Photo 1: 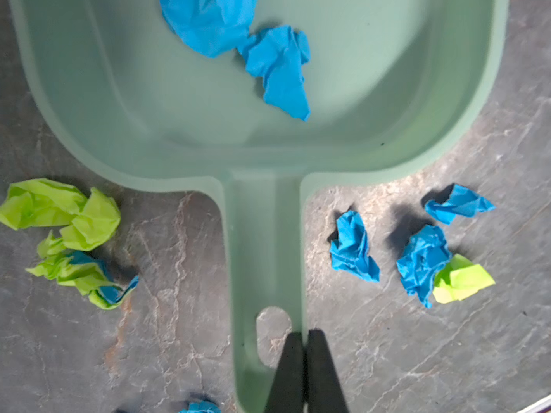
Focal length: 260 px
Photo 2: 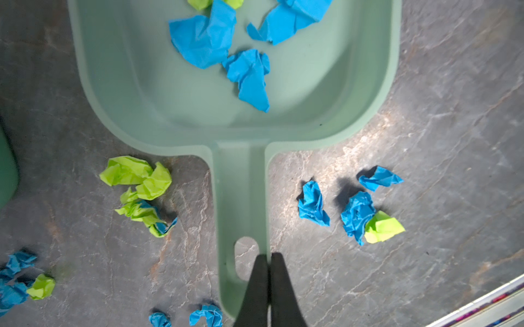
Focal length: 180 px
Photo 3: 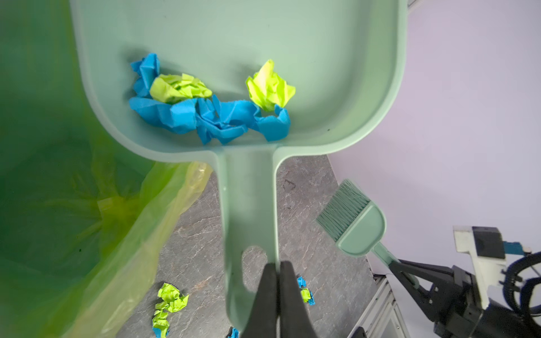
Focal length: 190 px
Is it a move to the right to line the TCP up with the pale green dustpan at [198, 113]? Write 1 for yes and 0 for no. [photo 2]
0
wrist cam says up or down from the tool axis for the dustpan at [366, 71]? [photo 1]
up
